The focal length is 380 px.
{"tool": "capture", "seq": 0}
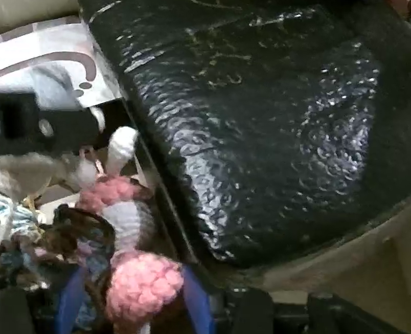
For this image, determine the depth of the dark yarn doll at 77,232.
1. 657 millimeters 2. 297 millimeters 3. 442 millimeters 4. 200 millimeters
4.
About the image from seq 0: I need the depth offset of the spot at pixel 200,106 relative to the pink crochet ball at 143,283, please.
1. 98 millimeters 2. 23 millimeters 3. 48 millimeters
3.
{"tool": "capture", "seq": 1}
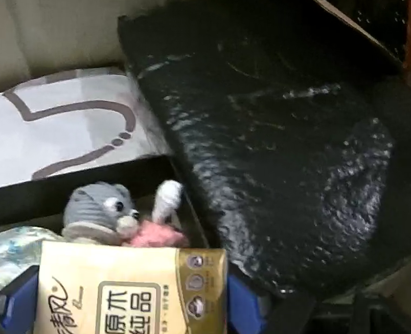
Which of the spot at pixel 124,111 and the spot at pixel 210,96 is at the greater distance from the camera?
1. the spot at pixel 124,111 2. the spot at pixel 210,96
1.
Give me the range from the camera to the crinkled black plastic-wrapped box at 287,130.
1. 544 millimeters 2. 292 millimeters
2.
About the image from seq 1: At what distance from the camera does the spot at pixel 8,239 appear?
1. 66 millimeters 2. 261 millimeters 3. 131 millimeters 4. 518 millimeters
2.
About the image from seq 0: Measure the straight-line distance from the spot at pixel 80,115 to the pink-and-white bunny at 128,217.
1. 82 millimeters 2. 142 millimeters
1.
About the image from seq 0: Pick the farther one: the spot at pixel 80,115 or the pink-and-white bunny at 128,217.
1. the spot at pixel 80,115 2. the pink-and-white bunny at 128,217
2.
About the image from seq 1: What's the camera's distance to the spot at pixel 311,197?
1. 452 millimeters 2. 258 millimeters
2.
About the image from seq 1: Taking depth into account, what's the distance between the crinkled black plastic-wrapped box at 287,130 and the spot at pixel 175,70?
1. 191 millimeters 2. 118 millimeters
2.
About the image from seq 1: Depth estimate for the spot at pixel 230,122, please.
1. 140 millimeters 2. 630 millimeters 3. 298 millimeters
3.
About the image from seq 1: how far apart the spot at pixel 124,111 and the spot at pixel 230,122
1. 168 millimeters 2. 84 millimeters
1.
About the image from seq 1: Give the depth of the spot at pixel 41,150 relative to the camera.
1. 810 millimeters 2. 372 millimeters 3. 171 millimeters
2.
